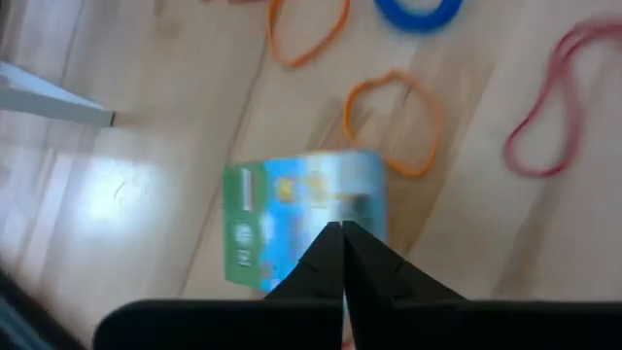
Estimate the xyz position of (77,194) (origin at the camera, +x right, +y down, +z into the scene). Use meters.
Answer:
(-0.222, 0.016, 0.292)

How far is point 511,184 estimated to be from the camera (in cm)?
16.4

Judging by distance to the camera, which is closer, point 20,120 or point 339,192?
point 339,192

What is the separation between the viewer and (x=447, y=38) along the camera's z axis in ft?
0.58

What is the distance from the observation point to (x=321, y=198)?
0.14m

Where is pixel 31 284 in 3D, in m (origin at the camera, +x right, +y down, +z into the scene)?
(-0.287, 0.108, 0.317)

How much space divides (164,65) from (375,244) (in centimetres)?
24.3

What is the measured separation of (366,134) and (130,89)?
21.0 cm

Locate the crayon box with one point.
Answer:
(303, 228)

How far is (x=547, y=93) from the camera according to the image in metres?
0.16

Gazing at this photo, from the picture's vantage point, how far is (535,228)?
16.0 centimetres

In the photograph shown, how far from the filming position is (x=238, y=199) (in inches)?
7.05

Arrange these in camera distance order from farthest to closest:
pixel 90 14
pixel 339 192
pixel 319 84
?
pixel 90 14 → pixel 319 84 → pixel 339 192

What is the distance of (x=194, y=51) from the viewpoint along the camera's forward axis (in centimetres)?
24.3

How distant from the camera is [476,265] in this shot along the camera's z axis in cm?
16.9

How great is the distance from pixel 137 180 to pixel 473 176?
0.25 metres

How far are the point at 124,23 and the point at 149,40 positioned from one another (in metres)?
0.04

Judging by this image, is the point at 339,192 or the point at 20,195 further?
the point at 20,195
